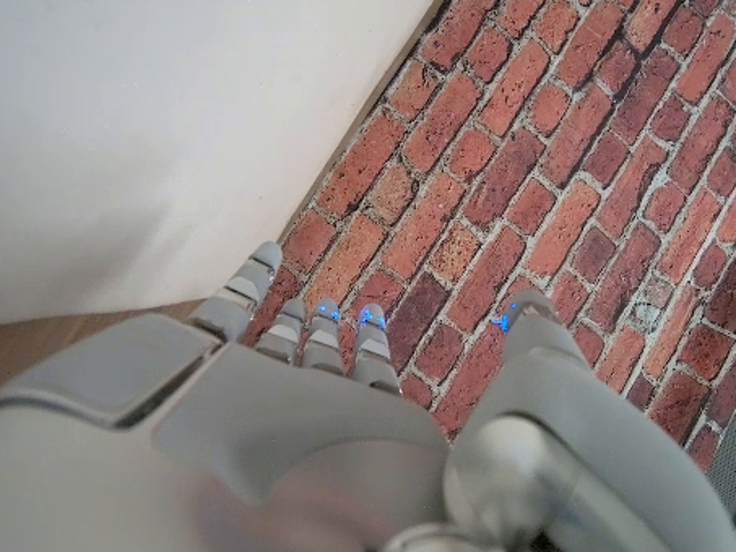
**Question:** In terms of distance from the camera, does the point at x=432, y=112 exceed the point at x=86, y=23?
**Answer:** yep

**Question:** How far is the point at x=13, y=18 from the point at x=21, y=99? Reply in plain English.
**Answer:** Roughly 2.1 cm in a straight line.

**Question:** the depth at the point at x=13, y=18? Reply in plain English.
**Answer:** The depth is 9.3 cm.

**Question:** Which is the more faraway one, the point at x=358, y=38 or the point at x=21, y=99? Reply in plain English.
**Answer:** The farther one is the point at x=358, y=38.

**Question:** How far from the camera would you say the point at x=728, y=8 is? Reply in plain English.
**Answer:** Looks like 71.6 cm.

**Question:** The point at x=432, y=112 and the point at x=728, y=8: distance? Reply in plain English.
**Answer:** I'd say 62.7 cm.

